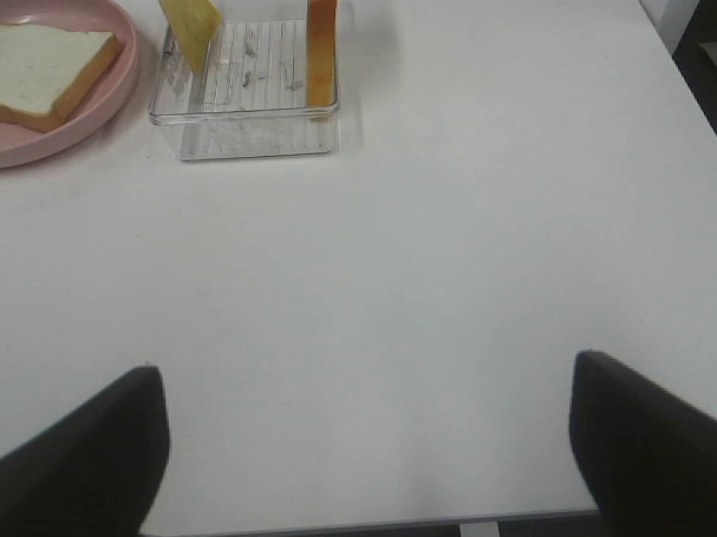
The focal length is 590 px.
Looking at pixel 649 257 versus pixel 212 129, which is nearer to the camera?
pixel 649 257

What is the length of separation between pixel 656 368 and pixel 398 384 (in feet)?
0.482

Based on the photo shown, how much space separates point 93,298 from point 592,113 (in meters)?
0.383

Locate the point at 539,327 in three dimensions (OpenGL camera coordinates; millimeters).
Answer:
(109, -35, -358)

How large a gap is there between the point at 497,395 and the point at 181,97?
1.048 feet

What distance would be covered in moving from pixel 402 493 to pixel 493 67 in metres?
0.347

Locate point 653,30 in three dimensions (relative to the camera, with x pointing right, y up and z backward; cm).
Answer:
(25.6, 20.7, -50.9)

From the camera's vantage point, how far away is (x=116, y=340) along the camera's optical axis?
0.362m

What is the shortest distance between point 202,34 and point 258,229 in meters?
0.214

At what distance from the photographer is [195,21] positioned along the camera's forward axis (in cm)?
49.7

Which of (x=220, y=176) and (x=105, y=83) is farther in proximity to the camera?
(x=105, y=83)

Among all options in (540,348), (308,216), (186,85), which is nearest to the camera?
(540,348)

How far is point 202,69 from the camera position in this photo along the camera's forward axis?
49.8cm

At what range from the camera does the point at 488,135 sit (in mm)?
447

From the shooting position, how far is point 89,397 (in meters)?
0.342

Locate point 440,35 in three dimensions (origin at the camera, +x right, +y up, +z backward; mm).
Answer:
(72, 204, -514)

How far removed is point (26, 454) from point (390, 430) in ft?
0.845

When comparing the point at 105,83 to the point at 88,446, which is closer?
the point at 88,446

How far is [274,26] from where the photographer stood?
1.742 ft

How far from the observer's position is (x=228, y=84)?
1.605ft

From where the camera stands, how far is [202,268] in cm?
38.9

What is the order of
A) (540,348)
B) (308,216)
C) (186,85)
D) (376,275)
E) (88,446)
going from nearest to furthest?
(88,446), (540,348), (376,275), (308,216), (186,85)

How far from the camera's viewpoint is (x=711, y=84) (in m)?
1.440
